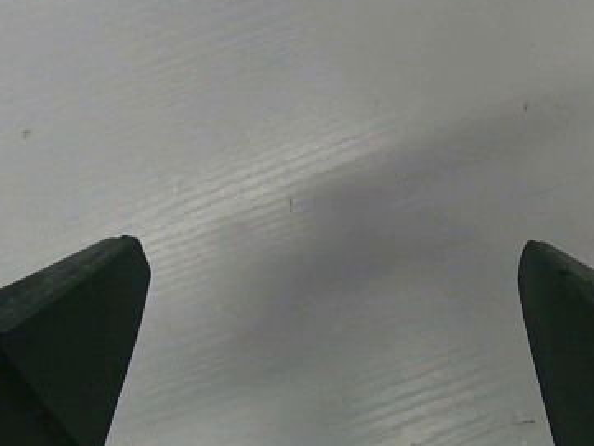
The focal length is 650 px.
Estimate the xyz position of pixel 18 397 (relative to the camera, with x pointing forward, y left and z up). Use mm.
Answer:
(101, 42, -26)

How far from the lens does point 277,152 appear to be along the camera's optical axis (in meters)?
0.24

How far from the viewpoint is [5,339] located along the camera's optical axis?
9.6cm

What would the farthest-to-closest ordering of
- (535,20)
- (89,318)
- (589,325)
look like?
1. (535,20)
2. (89,318)
3. (589,325)

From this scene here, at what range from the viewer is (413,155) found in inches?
9.52

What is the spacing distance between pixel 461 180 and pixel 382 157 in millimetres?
31

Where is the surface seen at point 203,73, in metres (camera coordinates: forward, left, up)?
(0.246, 0.036, 0.057)

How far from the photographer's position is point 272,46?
0.801 ft

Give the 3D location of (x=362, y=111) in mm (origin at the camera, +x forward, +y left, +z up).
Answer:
(243, -24, 42)

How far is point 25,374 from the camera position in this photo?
103mm

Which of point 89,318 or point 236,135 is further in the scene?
point 236,135

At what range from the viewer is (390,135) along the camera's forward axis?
24.2 cm

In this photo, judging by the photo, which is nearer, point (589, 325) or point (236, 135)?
point (589, 325)

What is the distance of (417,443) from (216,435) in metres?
0.07

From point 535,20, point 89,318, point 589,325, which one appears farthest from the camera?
point 535,20

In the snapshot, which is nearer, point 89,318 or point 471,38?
point 89,318

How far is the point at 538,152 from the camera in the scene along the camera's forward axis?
9.40 inches

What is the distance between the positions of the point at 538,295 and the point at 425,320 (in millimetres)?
112

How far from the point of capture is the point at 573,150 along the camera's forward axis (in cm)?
23.8

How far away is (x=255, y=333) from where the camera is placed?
0.25 metres

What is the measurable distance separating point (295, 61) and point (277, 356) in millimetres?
111

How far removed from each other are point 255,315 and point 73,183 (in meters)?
0.09

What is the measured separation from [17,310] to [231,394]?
15.6 cm
